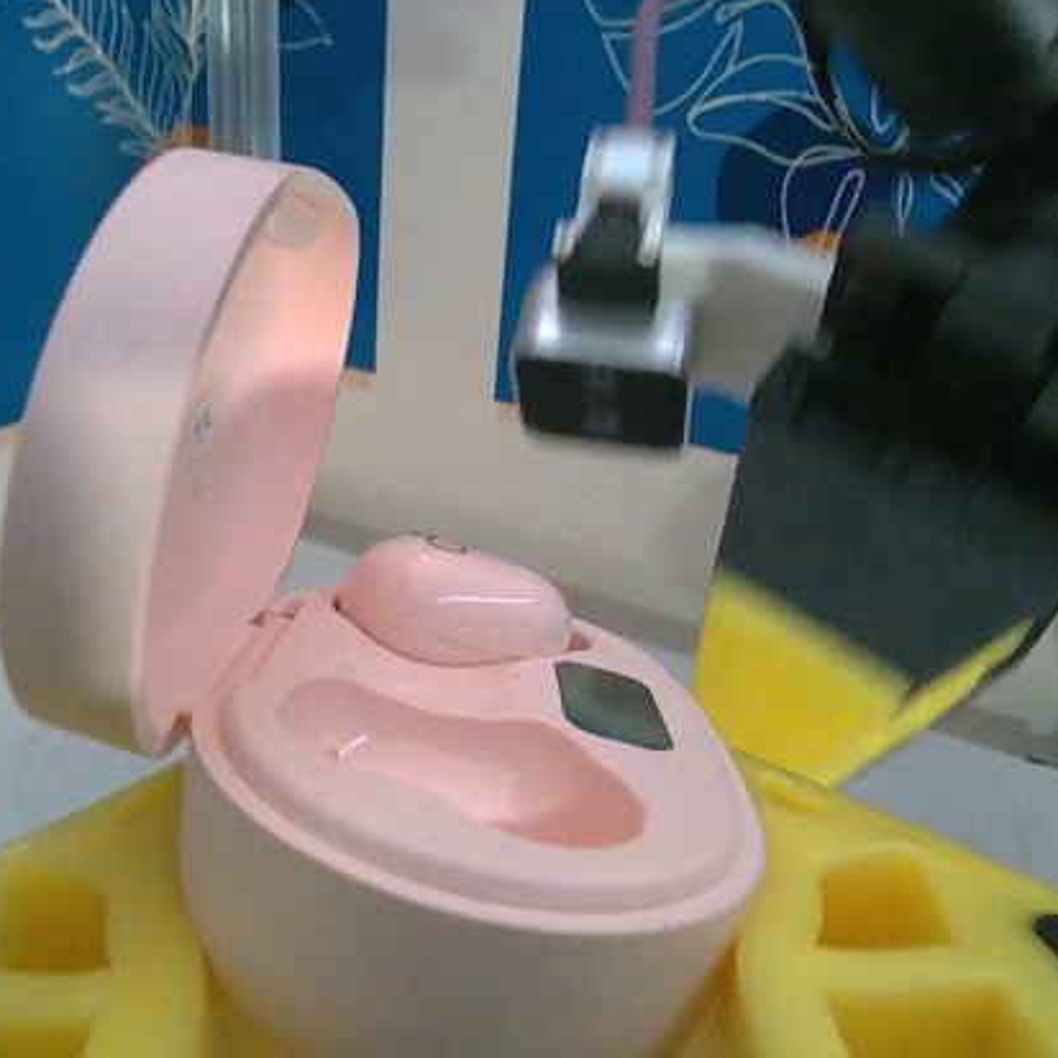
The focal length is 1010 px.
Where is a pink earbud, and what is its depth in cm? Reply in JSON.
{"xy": [439, 603], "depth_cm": 8.1}
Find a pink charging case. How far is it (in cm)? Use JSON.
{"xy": [472, 828], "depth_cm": 5.6}
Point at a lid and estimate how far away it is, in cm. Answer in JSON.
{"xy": [178, 418], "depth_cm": 5.8}
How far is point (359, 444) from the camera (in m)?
0.877
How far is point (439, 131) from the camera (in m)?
0.758
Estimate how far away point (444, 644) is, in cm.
7.9
